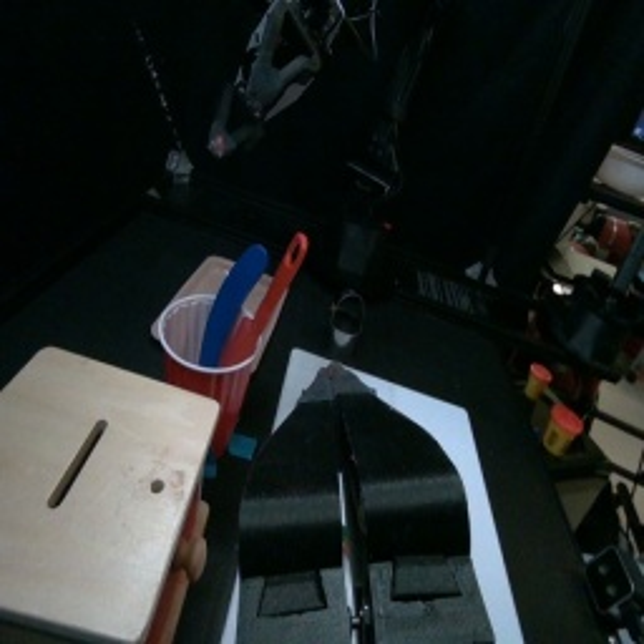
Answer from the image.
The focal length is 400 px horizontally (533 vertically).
Please compute the straight-line distance between the surface at (122,303) and the surface at (428,69). I need it in inches.
Answer:
The surface at (122,303) and the surface at (428,69) are 25.2 inches apart.
Estimate how far from the lens the surface at (423,122) is. I need it in inches.
Answer:
In this image, the depth of the surface at (423,122) is roughly 31.6 inches.
How far is the surface at (406,96) from me, looking through this camera (inches)?
Answer:
The camera sees the surface at (406,96) at a depth of 28.0 inches.
What's the distance to the surface at (620,104) from the camera position (inches)?
Answer:
The estimated depth of the surface at (620,104) from the camera is 28.4 inches.
If you measured straight from the surface at (406,96) to the surface at (620,104) with a ruler, what would you get (inches)?
Answer:
The real-world distance between the surface at (406,96) and the surface at (620,104) is approximately 15.6 inches.
I'd like the distance from the camera to the surface at (534,484). I need it in inches.
Answer:
The depth at the surface at (534,484) is 20.6 inches.
